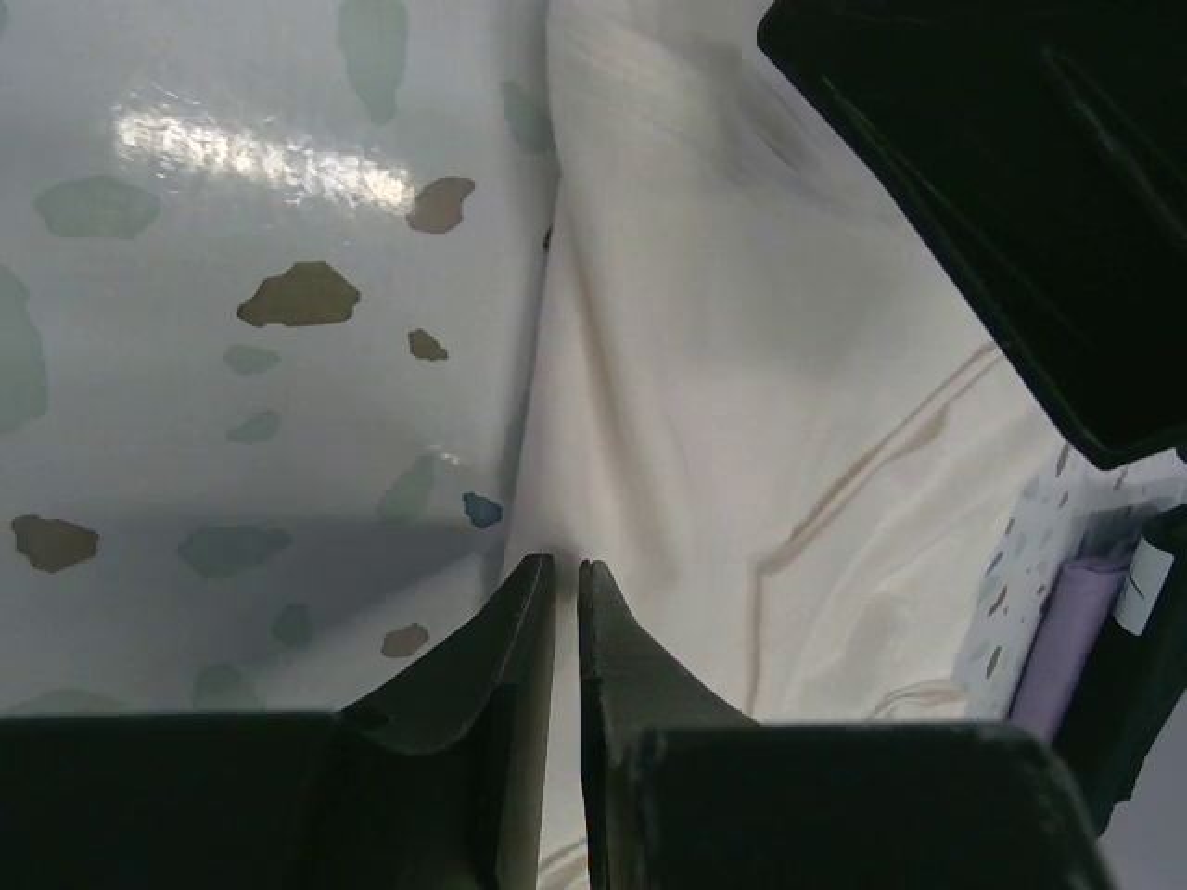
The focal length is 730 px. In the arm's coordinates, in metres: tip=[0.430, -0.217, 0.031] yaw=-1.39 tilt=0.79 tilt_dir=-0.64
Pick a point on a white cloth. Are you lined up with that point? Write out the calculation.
White cloth: pixel (781, 425)
Spot straight below the gripper: (525, 542)
Offset right in the picture ≈ 0.080 m
Offset up in the picture ≈ 0.014 m
Picture right, in the arm's axes = (cos(yaw), sin(yaw)) = (cos(-1.39), sin(-1.39)) = (0.180, -0.984)
Picture up, in the arm's axes = (-sin(yaw), cos(yaw)) = (0.984, 0.180)
Move = offset right × picture right + offset up × picture up = 0.080 × (0.180, -0.984) + 0.014 × (0.984, 0.180) = (0.028, -0.076) m
Target = tip + move = (0.430, -0.217) + (0.028, -0.076) = (0.458, -0.293) m
Distance to move = √(0.028² + (-0.076)²) = 0.081 m
Lined up (within 0.02 m)? 0.081 ≥ 0.02, so no
